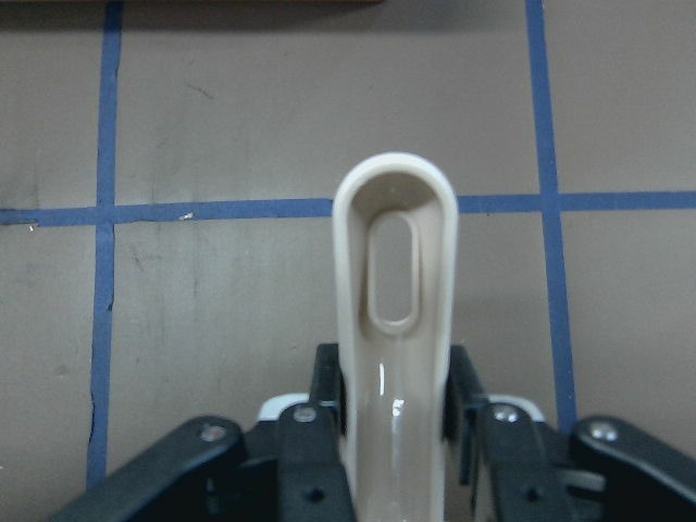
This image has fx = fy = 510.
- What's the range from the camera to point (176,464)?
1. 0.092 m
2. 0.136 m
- 1. 0.092 m
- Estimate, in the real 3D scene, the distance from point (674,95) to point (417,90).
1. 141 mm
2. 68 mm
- 1. 141 mm
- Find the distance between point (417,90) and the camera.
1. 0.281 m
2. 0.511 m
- 1. 0.281 m
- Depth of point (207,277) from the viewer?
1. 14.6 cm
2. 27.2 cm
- 2. 27.2 cm
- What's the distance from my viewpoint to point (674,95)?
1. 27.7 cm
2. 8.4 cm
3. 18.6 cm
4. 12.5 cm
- 1. 27.7 cm
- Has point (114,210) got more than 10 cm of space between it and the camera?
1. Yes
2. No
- 1. Yes
